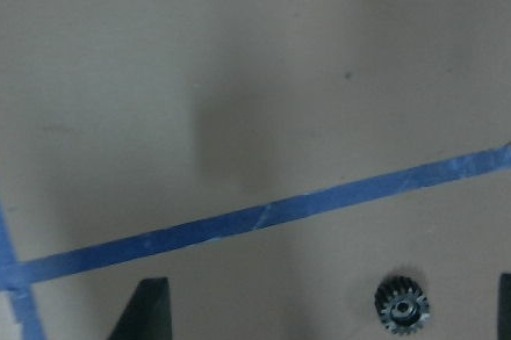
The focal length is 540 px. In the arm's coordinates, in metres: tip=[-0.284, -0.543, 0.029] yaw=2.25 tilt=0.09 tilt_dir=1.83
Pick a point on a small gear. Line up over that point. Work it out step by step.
Small gear: at (403, 306)
Where the gripper would land: (315, 238)
Error right in the picture ≈ 0.034 m
Error up in the picture ≈ -0.028 m
Picture right, in the arm's axes = (cos(yaw), sin(yaw)) = (cos(2.25), sin(2.25)) = (-0.628, 0.778)
Picture up, in the arm's axes = (-sin(yaw), cos(yaw)) = (-0.778, -0.628)
Move = error right × picture right + error up × picture up = 0.034 × (-0.628, 0.778) + (-0.028) × (-0.778, -0.628) = (0.000, 0.044) m
Target = tip + move = (-0.284, -0.543) + (0.000, 0.044) = (-0.284, -0.499) m
Distance to move = √(0.000² + 0.044²) = 0.044 m
Lined up before the move (within 0.02 m)? 0.044 ≥ 0.02, so no
